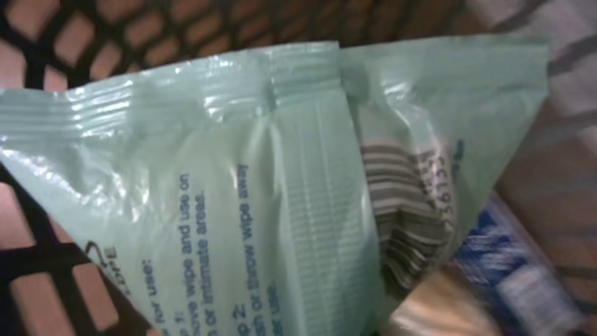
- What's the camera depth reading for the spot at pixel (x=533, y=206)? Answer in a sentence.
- The spot at pixel (x=533, y=206) is at a depth of 0.246 metres.
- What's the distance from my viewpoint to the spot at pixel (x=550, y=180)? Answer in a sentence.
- From where the picture was taken, the spot at pixel (x=550, y=180) is about 0.220 metres away.
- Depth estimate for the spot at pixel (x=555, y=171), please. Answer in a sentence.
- From the lens, the spot at pixel (x=555, y=171) is about 0.213 metres away.
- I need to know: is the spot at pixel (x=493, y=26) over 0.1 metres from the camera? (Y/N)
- Y
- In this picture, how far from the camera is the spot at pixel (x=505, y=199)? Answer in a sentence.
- From where the picture was taken, the spot at pixel (x=505, y=199) is about 0.267 metres away.
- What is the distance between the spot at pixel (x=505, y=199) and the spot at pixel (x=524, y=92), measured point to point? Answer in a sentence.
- Between the spot at pixel (x=505, y=199) and the spot at pixel (x=524, y=92), the distance is 0.227 metres.
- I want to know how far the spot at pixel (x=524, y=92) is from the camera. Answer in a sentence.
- The spot at pixel (x=524, y=92) lies at roughly 0.083 metres from the camera.
